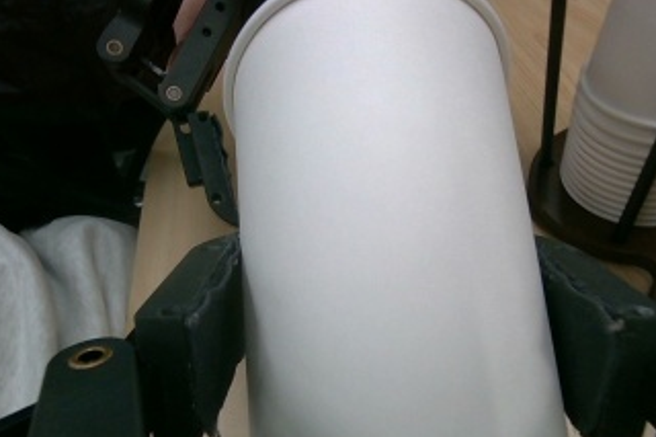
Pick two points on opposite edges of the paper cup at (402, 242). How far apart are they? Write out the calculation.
True size ≈ 5.3 cm
Opposite edges: (245, 254), (531, 233)
Size in pixels = √((531 - 245)² + (254 - 233)²) = 287 px
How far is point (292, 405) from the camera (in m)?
0.07
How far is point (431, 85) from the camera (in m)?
0.08
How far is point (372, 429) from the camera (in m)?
0.07
